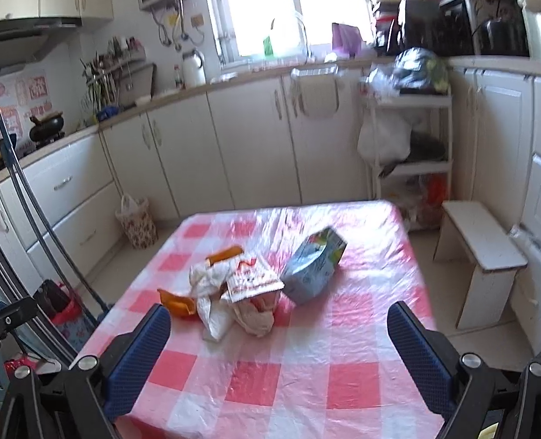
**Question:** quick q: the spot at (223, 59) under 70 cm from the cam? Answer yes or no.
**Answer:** no

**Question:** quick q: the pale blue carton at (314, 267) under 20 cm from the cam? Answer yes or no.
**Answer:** no

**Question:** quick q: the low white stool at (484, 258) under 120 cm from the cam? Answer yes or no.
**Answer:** yes

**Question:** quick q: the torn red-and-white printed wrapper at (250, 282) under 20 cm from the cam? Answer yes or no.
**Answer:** no

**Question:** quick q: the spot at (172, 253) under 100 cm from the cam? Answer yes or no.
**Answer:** yes

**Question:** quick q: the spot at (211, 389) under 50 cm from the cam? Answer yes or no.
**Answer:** yes

